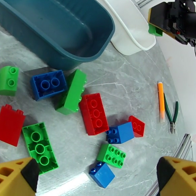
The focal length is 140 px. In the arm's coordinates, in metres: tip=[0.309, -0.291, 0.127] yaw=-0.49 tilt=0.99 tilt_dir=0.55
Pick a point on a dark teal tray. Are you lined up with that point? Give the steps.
Dark teal tray: pixel (52, 59)
Spot straight below the gripper: (52, 154)
Error right in the picture ≈ -0.017 m
Error up in the picture ≈ 0.127 m
Picture right, in the arm's axes = (cos(yaw), sin(yaw)) = (cos(-0.49), sin(-0.49)) = (0.882, -0.471)
Picture up, in the arm's axes = (-sin(yaw), cos(yaw)) = (0.471, 0.882)
Move = error right * picture right + error up * picture up = -0.017 * (0.882, -0.471) + 0.127 * (0.471, 0.882) = (0.045, 0.120) m
New position = tip + move = (0.309, -0.291) + (0.045, 0.120) = (0.354, -0.171) m
Length of the move = sqrt(0.045^2 + 0.120^2) = 0.128 m
Lined up (within 0.02 m)? 0.128 >= 0.02, so no
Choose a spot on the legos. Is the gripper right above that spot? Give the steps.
Legos: pixel (94, 113)
Spot straight below the gripper: (52, 154)
Error right in the picture ≈ 0.070 m
Error up in the picture ≈ 0.066 m
Picture right, in the arm's axes = (cos(yaw), sin(yaw)) = (cos(-0.49), sin(-0.49)) = (0.882, -0.471)
Picture up, in the arm's axes = (-sin(yaw), cos(yaw)) = (0.471, 0.882)
Move = error right * picture right + error up * picture up = 0.070 * (0.882, -0.471) + 0.066 * (0.471, 0.882) = (0.093, 0.025) m
New position = tip + move = (0.309, -0.291) + (0.093, 0.025) = (0.402, -0.266) m
Length of the move = sqrt(0.093^2 + 0.025^2) = 0.096 m
Lined up (within 0.02 m)? 0.096 >= 0.02, so no
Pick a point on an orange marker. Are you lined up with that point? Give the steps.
Orange marker: pixel (161, 101)
Spot straight below the gripper: (52, 154)
Error right in the picture ≈ 0.328 m
Error up in the picture ≈ 0.134 m
Picture right, in the arm's axes = (cos(yaw), sin(yaw)) = (cos(-0.49), sin(-0.49)) = (0.882, -0.471)
Picture up, in the arm's axes = (-sin(yaw), cos(yaw)) = (0.471, 0.882)
Move = error right * picture right + error up * picture up = 0.328 * (0.882, -0.471) + 0.134 * (0.471, 0.882) = (0.352, -0.036) m
New position = tip + move = (0.309, -0.291) + (0.352, -0.036) = (0.661, -0.327) m
Length of the move = sqrt(0.352^2 + (-0.036)^2) = 0.354 m
Lined up (within 0.02 m)? 0.354 >= 0.02, so no
